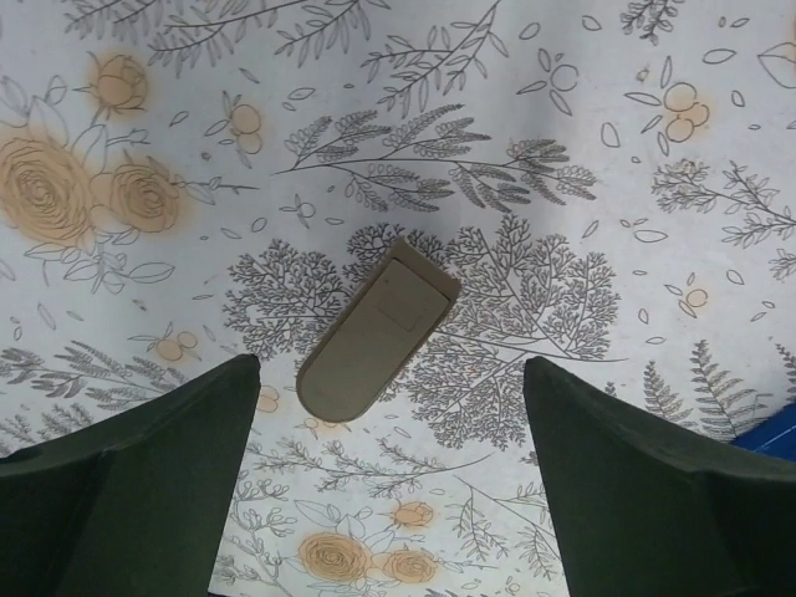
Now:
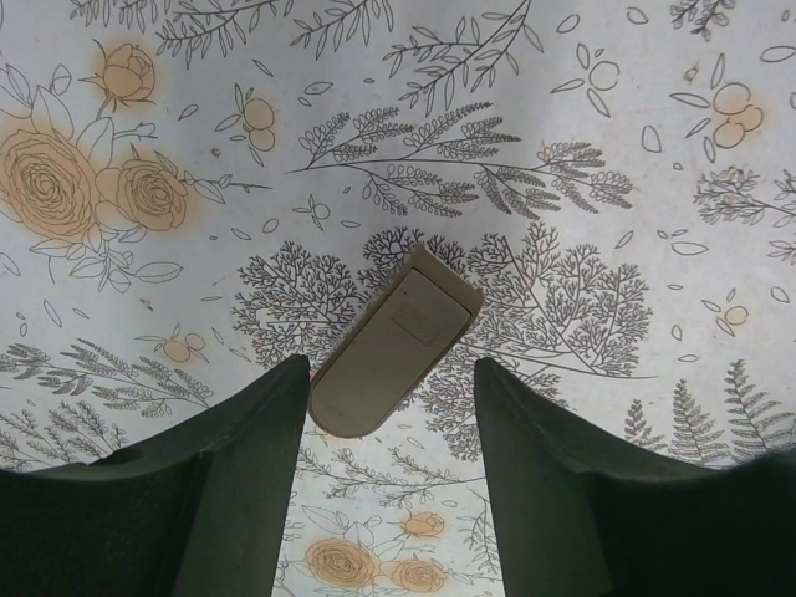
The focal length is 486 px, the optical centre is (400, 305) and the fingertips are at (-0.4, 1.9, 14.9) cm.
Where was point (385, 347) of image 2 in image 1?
[368, 333]
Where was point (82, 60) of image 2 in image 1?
[77, 71]
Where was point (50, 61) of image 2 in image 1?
[46, 73]
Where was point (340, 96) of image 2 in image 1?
[322, 101]
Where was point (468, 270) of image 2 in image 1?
[446, 262]
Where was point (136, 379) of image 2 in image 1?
[129, 380]
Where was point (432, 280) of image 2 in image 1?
[412, 269]
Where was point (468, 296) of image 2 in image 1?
[446, 283]
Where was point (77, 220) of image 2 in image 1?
[72, 224]
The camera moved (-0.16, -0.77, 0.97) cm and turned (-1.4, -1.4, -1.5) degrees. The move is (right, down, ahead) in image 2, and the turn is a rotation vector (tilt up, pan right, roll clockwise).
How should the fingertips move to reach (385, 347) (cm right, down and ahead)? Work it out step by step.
Match in image 1: (368, 333)
Lens distortion: small
Corrected for the turn = (368, 333) rotated by (1.4, 1.4, 1.5) degrees = (379, 320)
Shift in y = 320 − 347 = -27 px
Pixels from centre = 320 − 305 = 15 px
Depth = (focal length × move down − pixels from centre × move ahead) / shift = (486 × (-0.77) − 15 × 0.97) / (-27) = (-374.22 − 14.55) / (-27) = -388.77 / (-27) = 14.4 cm
Right of the camera = (x − centre x) × depth / focal length = (385 − 400) × 14.4 / 486 = -0.4 cm
Down from the camera = (y − centre y) × depth / focal length = (347 − 305) × 14.4 / 486 = 1.2 cm
Offset = (right, down, depth) − fingertips = (-0.4, 1.2, 14.4) − (-0.4, 1.9, 14.9) = (0.0, -0.7, -0.5) cm
If I closed now, would that point be between the fingertips? yes
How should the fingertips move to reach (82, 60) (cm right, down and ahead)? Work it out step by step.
Match in image 1: (77, 71)
Lens distortion: small
Corrected for the turn = (77, 71) rotated by (1.4, 1.4, 1.5) degrees = (96, 52)
Shift in x = 96 − 82 = 14 px
Pixels from centre = 96 − 400 = -304 px
Depth = (focal length × move right − pixels from centre × move ahead) / shift = (486 × (-0.16) − (-304) × 0.97) / 14 = (-77.76 − (-294.88)) / 14 = 217.12 / 14 = 15.5 cm
Right of the camera ≈ -10.3 cm
Down from the camera ≈ -7.9 cm
Offset = (right, down, depth) − fingertips = (-10.3, -7.9, 15.5) − (-0.4, 1.9, 14.9) = (-9.9, -9.8, 0.6) cm
If I closed now, would that point be between the fingertips? no
